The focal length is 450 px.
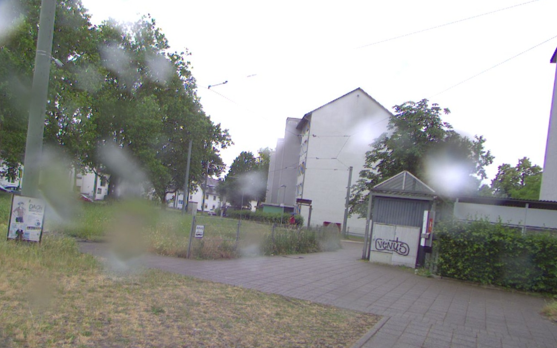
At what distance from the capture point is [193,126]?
45842 millimetres

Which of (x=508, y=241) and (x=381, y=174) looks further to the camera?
(x=381, y=174)

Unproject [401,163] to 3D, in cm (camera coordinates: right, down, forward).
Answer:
(1055, -82, 4094)

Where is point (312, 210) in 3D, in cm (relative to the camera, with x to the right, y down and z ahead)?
(396, 437, 5543)

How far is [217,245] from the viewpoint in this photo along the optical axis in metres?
12.9

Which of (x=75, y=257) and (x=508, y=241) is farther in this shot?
(x=508, y=241)

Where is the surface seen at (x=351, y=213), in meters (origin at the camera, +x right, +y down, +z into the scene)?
(7.20, 3.88, 45.72)

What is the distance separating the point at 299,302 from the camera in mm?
7531

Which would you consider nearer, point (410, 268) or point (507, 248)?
point (507, 248)

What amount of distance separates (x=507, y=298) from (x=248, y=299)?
683cm

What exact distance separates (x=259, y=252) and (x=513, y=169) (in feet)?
235

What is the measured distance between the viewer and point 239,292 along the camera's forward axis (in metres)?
7.64

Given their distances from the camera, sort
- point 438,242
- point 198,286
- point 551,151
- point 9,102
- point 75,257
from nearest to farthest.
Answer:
point 198,286
point 75,257
point 438,242
point 9,102
point 551,151

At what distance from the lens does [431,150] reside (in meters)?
39.8

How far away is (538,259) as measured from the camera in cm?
1215

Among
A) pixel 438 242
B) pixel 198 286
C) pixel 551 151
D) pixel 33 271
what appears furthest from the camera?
pixel 551 151

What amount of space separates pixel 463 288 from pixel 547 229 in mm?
3307

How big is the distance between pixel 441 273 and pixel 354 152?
145 ft

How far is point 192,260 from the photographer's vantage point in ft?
37.0

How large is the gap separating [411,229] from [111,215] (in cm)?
1338

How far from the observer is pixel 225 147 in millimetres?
48714

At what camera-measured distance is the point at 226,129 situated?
48.4 m

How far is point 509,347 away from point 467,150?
67729mm
